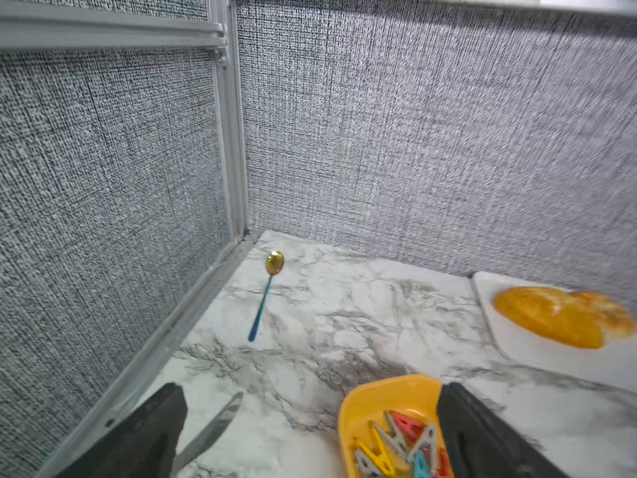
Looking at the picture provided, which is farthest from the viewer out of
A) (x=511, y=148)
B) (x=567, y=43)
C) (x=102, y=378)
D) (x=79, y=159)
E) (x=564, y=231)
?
(x=564, y=231)

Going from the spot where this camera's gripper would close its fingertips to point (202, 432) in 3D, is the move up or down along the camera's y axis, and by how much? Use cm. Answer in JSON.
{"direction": "down", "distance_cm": 17.3}

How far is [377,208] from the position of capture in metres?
0.624

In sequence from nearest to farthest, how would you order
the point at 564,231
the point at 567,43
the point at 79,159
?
the point at 79,159
the point at 567,43
the point at 564,231

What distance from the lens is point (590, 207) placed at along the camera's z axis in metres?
0.552

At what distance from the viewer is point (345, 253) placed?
0.623 metres

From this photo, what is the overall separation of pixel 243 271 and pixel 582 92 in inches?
25.88

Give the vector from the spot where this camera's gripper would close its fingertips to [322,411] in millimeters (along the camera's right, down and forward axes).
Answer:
(9, 167, 265)

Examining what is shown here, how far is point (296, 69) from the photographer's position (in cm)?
50.3

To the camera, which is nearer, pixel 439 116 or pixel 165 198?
pixel 165 198

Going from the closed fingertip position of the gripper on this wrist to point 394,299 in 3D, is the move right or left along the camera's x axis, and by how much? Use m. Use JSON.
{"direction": "right", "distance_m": 0.154}

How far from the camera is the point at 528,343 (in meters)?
0.493

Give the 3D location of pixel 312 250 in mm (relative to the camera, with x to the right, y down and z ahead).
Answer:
(-15, 26, 619)

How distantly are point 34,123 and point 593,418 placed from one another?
78.8 centimetres

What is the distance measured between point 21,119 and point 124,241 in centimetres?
18.4

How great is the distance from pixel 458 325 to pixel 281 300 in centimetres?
33.0

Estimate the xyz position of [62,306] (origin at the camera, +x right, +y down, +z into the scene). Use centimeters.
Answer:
(-33.4, 8.3, 32.8)

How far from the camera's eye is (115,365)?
418mm

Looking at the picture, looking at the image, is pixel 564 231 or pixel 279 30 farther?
pixel 564 231

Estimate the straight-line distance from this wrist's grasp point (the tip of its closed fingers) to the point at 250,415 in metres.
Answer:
0.309

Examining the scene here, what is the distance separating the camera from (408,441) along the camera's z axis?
0.342 m

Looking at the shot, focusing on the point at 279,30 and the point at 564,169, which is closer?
the point at 279,30

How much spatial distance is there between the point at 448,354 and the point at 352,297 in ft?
0.591

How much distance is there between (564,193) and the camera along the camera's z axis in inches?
21.53

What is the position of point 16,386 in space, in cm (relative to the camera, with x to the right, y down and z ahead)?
(-35.7, 16.3, 29.3)

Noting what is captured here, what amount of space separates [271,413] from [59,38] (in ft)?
1.450

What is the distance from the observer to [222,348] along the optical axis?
40.8 cm
